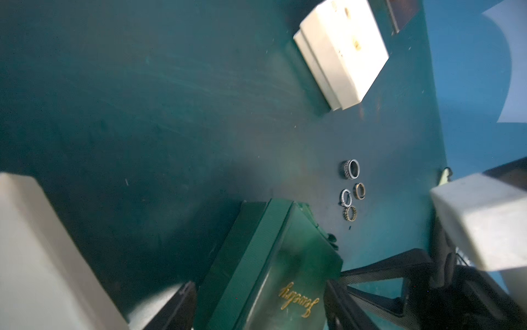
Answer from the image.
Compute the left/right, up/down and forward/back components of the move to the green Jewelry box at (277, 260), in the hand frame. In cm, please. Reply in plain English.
I'd say 0.9 cm right, 0.3 cm up and 0.8 cm forward.
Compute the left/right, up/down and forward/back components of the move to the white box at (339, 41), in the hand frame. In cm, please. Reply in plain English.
I'd say 6.9 cm right, 11.2 cm up and 13.3 cm forward.
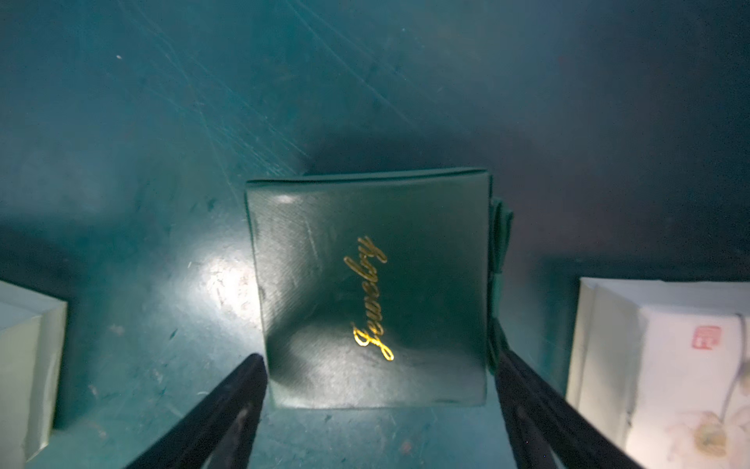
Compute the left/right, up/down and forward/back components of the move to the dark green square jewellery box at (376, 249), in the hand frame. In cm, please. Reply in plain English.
I'd say 0.4 cm left, 4.1 cm up and 1.5 cm forward.
